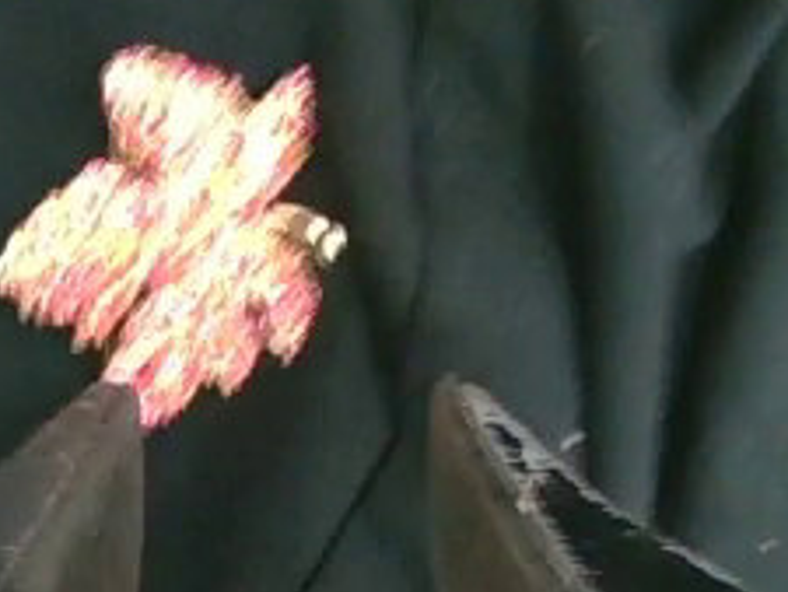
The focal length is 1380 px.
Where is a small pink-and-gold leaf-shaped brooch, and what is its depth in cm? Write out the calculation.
Pixel: (162, 239)
Opposite edges: (84, 164), (320, 303)
Span in pixels = sqrt((320 - 84)^2 + (303 - 164)^2) = 274 px
Real span: about 3.3 cm
Distance from the camera = focal length * real span / span in pixels = 1380 * 3.3 / 274 = 16.6 cm
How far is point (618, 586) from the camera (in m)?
0.088
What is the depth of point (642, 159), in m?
0.162
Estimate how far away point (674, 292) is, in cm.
17.8
